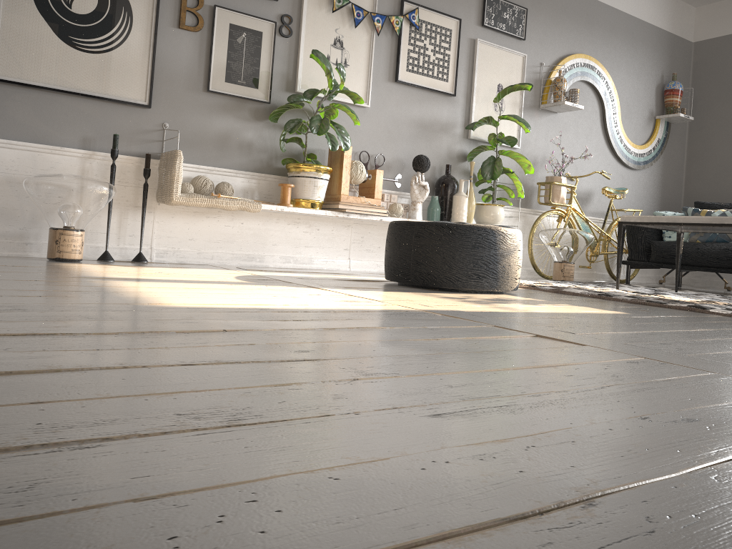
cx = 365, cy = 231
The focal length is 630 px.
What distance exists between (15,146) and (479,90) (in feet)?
11.0

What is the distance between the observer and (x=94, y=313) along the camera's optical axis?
1.49 meters

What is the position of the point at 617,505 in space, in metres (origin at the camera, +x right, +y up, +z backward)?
(0.23, -0.25, -0.57)

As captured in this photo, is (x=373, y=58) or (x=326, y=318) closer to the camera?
(x=326, y=318)

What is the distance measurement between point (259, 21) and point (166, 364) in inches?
134

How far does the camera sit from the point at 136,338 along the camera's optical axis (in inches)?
48.1

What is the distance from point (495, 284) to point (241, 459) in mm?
2610

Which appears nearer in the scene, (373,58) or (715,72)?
(373,58)

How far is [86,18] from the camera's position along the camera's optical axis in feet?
11.3

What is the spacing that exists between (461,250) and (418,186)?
1538 mm

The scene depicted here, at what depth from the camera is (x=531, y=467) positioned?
0.65 metres

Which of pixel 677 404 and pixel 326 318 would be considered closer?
pixel 677 404

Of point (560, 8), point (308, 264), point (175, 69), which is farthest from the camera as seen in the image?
point (560, 8)

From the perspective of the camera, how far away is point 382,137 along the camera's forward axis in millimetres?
4586

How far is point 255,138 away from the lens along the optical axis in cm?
404

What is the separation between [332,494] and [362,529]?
66 millimetres

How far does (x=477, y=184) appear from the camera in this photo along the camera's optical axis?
16.4 feet

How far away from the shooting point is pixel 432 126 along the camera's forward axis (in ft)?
15.9

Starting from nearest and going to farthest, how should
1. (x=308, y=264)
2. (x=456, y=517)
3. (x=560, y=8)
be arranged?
(x=456, y=517), (x=308, y=264), (x=560, y=8)

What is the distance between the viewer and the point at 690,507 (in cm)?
58

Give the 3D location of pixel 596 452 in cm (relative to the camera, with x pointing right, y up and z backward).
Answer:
(26, -25, -72)

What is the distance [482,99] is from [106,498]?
16.1ft

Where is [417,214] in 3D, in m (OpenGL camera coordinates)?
(0.37, 0.12, -4.54)
